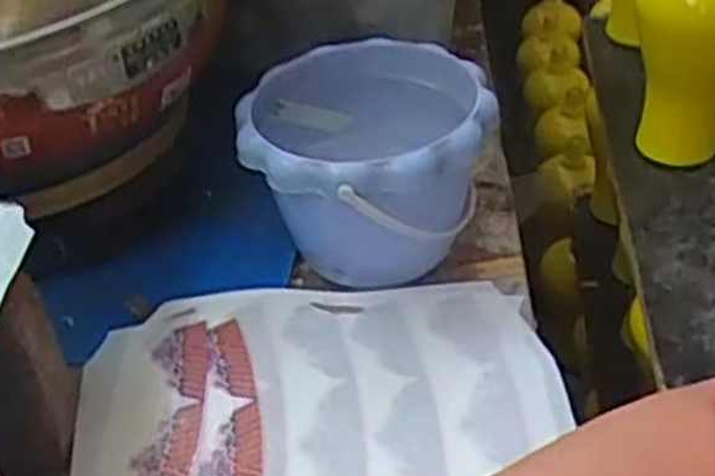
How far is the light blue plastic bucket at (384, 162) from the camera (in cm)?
60.3
